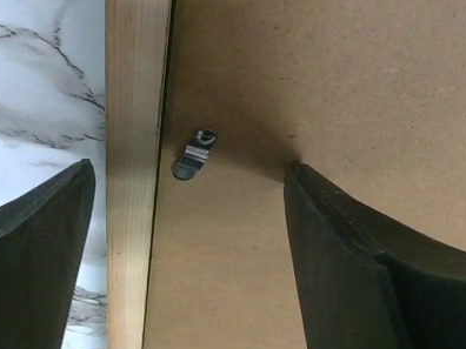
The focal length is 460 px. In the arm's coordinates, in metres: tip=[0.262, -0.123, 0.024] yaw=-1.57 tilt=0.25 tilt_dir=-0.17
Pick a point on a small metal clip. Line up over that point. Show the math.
Small metal clip: at (193, 159)
Spot straight below the gripper: (191, 162)
Error right in the picture ~ 0.000 m
Error up in the picture ~ 0.001 m
Picture right, in the arm's axes = (cos(yaw), sin(yaw)) = (cos(-1.57), sin(-1.57)) = (0.001, -1.000)
Picture up, in the arm's axes = (-sin(yaw), cos(yaw)) = (1.000, 0.001)
Move = error right * picture right + error up * picture up = 0.000 * (0.001, -1.000) + 0.001 * (1.000, 0.001) = (0.001, 0.000) m
New position = tip + move = (0.262, -0.123) + (0.001, 0.000) = (0.263, -0.123) m
Length of the move = sqrt(0.001**2 + 0.000**2) = 0.001 m
Lined up to begin with (within 0.02 m)? 0.001 < 0.02, so yes
